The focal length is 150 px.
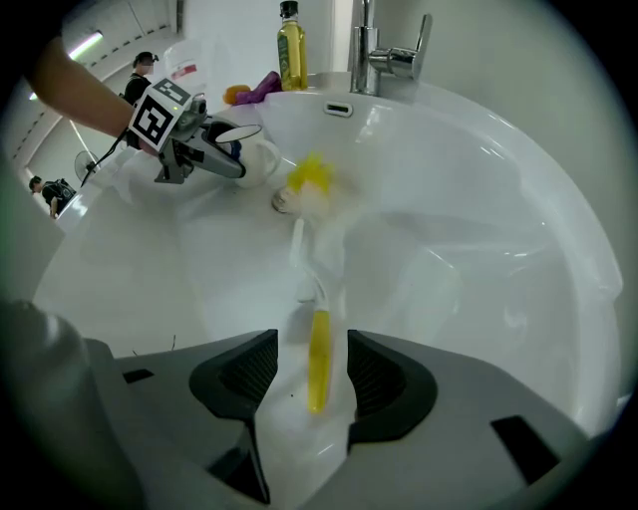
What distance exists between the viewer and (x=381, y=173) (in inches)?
6.60

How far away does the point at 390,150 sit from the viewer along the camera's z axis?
146 millimetres

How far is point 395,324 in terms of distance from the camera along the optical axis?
136mm

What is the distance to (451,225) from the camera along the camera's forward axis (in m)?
0.131

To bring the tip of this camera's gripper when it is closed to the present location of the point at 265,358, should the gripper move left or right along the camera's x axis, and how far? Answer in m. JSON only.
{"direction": "left", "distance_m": 0.024}

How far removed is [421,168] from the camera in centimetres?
13.1

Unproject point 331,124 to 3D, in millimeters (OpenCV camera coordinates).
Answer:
(21, -192, 180)

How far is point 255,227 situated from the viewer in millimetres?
211

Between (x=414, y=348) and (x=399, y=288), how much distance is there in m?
0.104

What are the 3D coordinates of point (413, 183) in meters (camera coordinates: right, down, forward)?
(0.109, -0.080, 0.145)

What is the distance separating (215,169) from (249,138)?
0.199ft

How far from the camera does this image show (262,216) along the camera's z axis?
0.219 m

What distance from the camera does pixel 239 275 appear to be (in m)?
0.172

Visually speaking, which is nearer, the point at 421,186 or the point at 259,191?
the point at 421,186

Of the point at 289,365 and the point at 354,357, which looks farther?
the point at 289,365

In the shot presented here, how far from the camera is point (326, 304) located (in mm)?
152

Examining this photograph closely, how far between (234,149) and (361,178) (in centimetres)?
17.4

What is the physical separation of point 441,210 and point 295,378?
22.4 cm

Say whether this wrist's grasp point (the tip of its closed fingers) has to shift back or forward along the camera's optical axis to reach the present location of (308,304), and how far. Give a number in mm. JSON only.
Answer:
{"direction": "forward", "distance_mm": 45}

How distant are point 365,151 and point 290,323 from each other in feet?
0.728

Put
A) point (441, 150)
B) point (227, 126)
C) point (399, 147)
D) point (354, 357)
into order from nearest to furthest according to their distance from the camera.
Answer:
point (354, 357) → point (441, 150) → point (399, 147) → point (227, 126)

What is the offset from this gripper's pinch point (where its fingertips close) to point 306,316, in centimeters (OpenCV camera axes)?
(-0.4, 1.0, 3.9)

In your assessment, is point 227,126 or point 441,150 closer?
point 441,150

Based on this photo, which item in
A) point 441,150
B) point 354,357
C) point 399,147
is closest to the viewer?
point 354,357

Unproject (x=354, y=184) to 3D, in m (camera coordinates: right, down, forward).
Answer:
(0.052, -0.099, 0.200)

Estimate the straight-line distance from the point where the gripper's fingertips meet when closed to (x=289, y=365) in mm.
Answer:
56

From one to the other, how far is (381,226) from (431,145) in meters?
0.111
